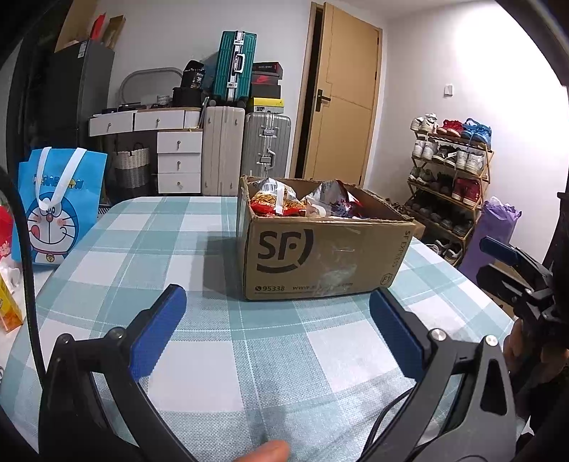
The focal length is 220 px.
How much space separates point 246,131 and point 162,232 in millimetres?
1659

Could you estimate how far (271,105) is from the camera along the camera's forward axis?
1.861 metres

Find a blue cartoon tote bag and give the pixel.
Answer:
[57, 202]

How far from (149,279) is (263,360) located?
0.213 m

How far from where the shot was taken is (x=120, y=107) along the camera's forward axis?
4.836 ft

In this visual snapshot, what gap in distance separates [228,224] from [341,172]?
2.505 metres

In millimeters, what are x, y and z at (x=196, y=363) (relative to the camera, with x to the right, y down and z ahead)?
(-93, 143, 191)

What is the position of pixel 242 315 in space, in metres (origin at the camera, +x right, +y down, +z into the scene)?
(-0.054, 0.111, 0.272)

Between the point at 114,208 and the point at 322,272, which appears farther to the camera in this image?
the point at 114,208

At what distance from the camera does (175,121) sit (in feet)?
5.362

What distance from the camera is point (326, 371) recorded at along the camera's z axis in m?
0.208

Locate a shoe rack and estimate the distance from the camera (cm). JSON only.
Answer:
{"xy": [449, 177], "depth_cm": 163.4}

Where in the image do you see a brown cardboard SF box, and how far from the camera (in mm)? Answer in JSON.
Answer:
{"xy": [320, 256], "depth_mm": 283}

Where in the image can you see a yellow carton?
[7, 302]

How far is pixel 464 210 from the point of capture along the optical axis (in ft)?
5.080

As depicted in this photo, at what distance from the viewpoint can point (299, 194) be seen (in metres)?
0.427

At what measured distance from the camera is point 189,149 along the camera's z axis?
70.24 inches

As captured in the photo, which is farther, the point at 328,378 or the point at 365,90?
the point at 365,90

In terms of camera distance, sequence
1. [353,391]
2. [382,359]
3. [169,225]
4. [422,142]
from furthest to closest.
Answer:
[422,142] → [169,225] → [382,359] → [353,391]

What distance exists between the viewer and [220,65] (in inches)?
58.34

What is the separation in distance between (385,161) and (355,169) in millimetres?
451
